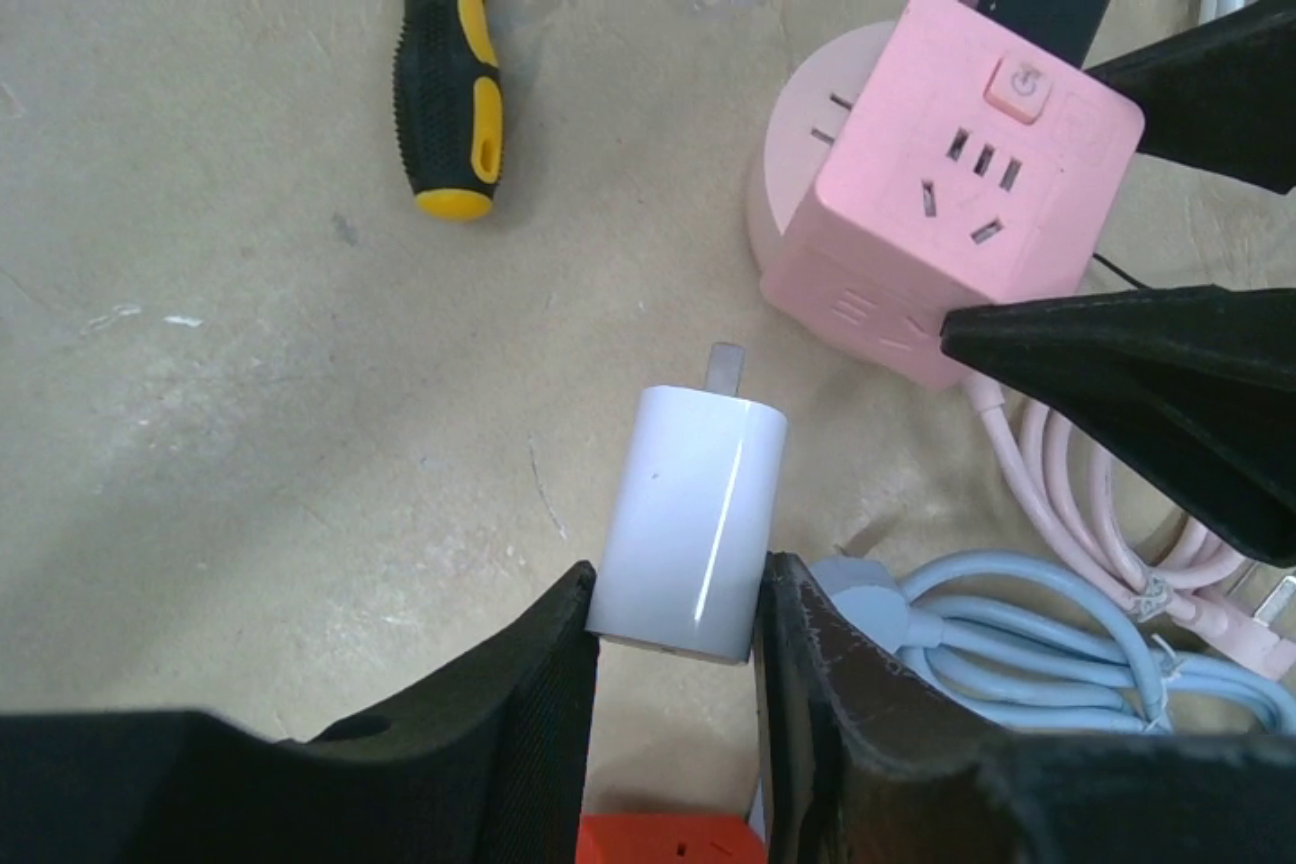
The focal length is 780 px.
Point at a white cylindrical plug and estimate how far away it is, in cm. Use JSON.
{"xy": [684, 549], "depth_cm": 12.2}
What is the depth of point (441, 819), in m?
0.059
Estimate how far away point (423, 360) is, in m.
0.237
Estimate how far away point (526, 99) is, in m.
0.238
